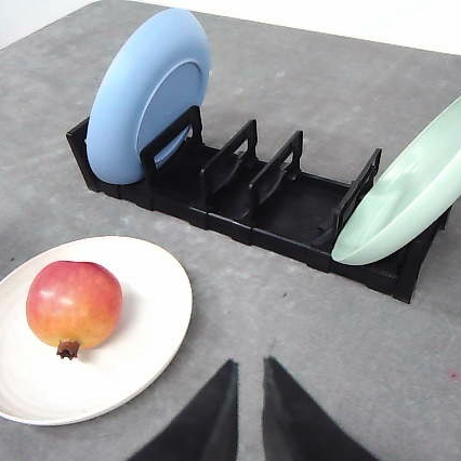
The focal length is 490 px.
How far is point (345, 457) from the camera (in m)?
0.079
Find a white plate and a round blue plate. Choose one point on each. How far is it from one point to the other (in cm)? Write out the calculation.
White plate: pixel (15, 373), depth ≈ 42.2 cm
Round blue plate: pixel (157, 76), depth ≈ 46.1 cm
Difference across the image ≈ 29.3 cm
Depth difference = 46.1 - 42.2 = 3.9 cm
Distance = √(difference across the image² + depth difference²) = √(29.3² + 3.9²) = 29.6 cm
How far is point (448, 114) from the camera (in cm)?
46.5
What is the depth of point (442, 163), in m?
0.447
